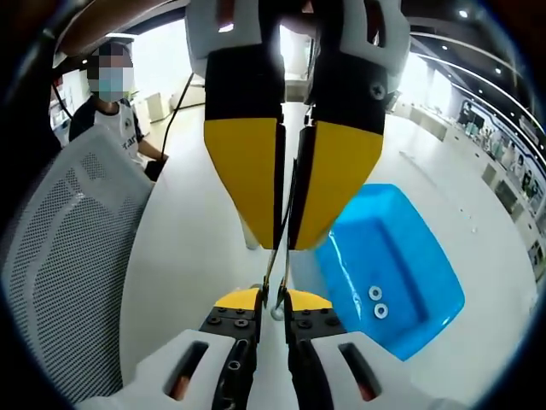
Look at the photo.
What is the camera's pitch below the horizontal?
44 degrees
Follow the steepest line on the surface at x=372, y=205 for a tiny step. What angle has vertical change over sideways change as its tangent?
85 degrees
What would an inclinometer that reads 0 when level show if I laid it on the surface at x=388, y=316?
3 degrees
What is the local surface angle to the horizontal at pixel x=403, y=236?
82 degrees
